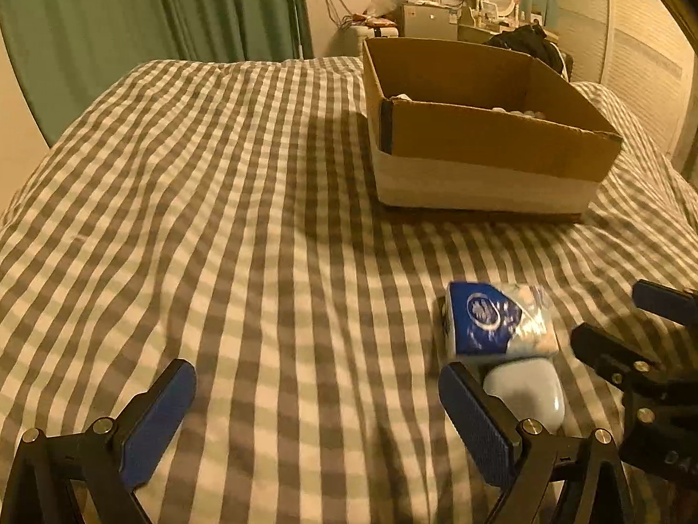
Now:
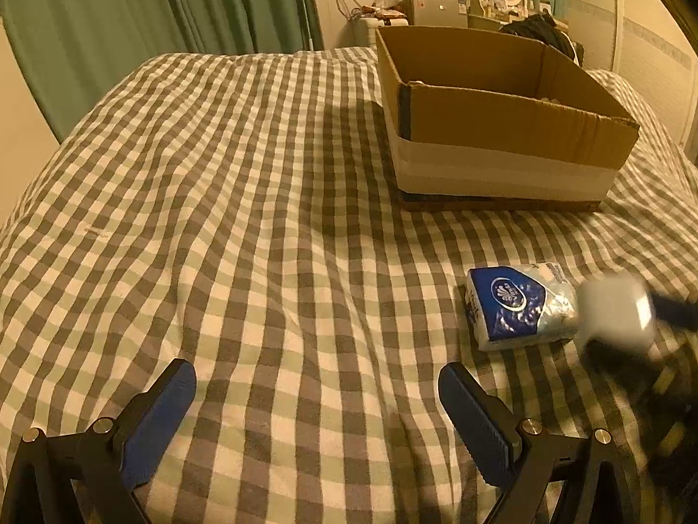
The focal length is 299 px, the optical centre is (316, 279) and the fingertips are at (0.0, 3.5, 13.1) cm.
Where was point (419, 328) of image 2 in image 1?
[397, 339]
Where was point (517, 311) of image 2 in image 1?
[489, 329]
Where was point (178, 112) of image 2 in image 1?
[164, 120]
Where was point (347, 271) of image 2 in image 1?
[329, 277]
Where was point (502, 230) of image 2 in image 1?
[481, 242]
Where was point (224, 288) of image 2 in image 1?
[204, 298]
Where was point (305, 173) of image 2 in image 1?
[288, 184]
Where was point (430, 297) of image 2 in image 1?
[408, 308]
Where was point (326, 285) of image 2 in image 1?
[307, 294]
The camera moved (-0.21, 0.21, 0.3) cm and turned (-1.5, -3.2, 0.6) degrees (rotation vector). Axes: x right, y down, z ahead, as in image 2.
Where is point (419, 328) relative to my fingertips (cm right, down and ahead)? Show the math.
Match in image 1: (397, 339)
Lens distortion: small
Corrected for the turn = (397, 339) rotated by (1.5, 3.2, -0.6) degrees = (415, 331)
Disparity in x = 415 − 419 = -4 px, too small to triangulate
Estimated depth ≈ 16.6 cm
Right of the camera ≈ 6.1 cm
Down from the camera ≈ 2.9 cm
Offset = (right, down, depth) − fingertips = (6.1, 2.9, 16.6) − (0.0, 3.5, 13.1) = (6.1, -0.6, 3.5) cm
Would closing now pinch that exact spot? no
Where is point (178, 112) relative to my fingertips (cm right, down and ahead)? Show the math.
Match in image 1: (164, 120)
Lens distortion: too large to triangulate
Estimated depth ≈ 22.8 cm
Right of the camera ≈ -13.1 cm
Down from the camera ≈ -15.8 cm
Offset = (right, down, depth) − fingertips = (-13.1, -15.8, 22.8) − (0.0, 3.5, 13.1) = (-13.1, -19.3, 9.7) cm
Would closing now pinch that exact spot? no
